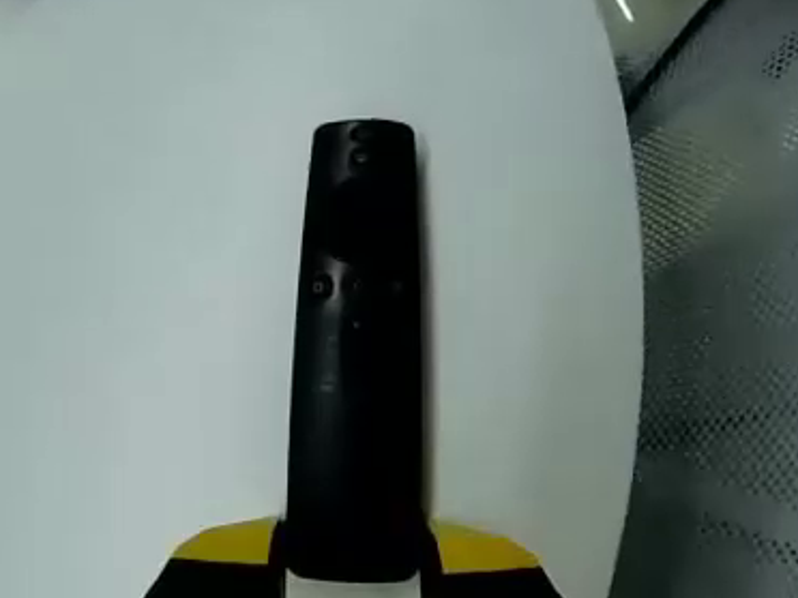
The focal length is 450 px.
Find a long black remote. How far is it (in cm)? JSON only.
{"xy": [352, 511], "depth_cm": 10.7}
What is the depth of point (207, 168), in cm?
16.7
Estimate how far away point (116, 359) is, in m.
0.14
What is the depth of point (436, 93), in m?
0.18
